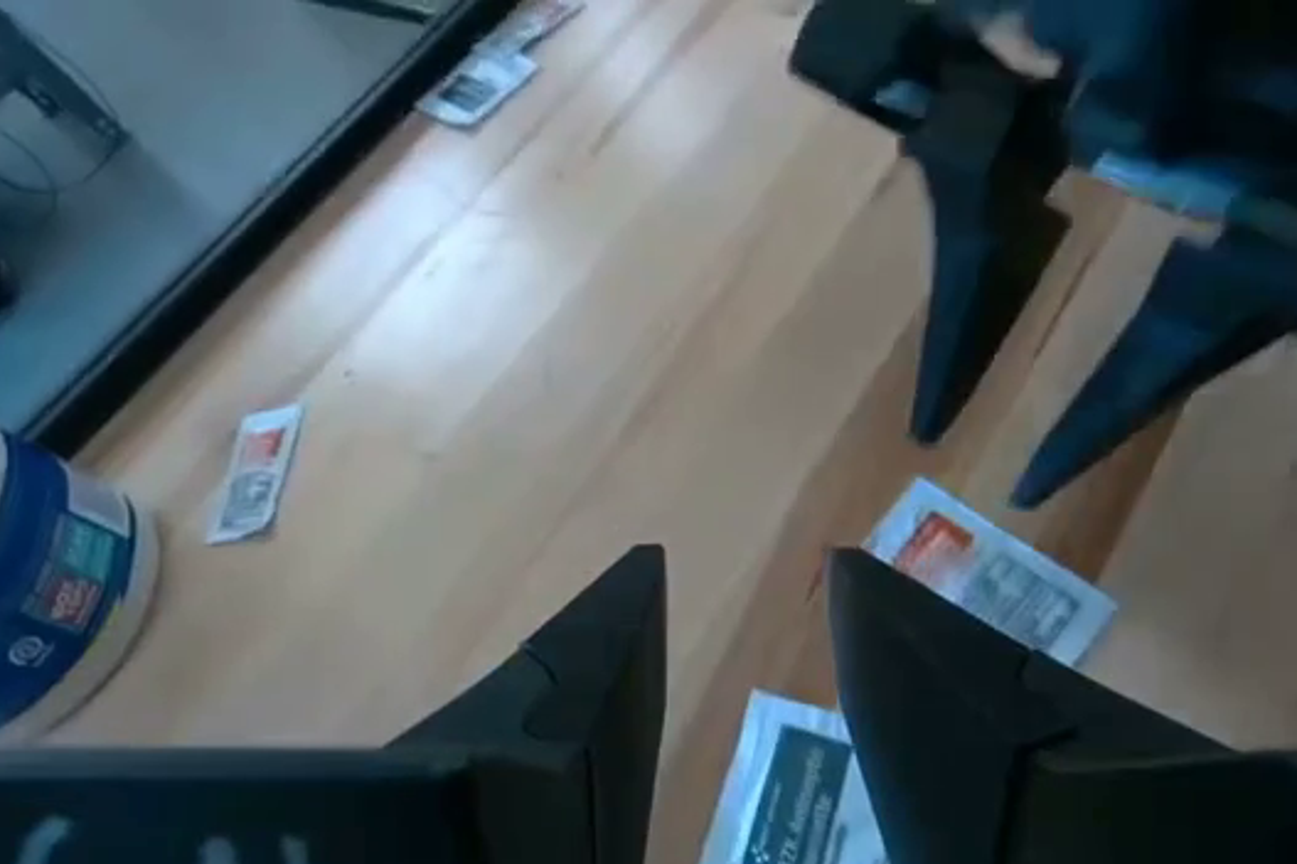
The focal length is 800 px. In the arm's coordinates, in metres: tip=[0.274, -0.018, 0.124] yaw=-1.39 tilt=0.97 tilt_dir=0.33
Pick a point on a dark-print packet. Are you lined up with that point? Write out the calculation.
Dark-print packet: pixel (791, 788)
Where the gripper would land if lowered straight down: (829, 790)
Offset right in the image ≈ -0.011 m
Offset up in the image ≈ 0.001 m
Image right, in the arm's axes = (cos(yaw), sin(yaw)) = (cos(-1.39), sin(-1.39)) = (0.180, -0.984)
Image up, in the arm's axes = (-sin(yaw), cos(yaw)) = (0.984, 0.180)
Move = offset right × image right + offset up × image up = -0.011 × (0.180, -0.984) + 0.001 × (0.984, 0.180) = (-0.001, 0.011) m
Target = tip + move = (0.274, -0.018) + (-0.001, 0.011) = (0.273, -0.007) m
Length of the move = √((-0.001)² + 0.011²) = 0.011 m
Lined up (within 0.02 m)? 0.011 < 0.02, so yes
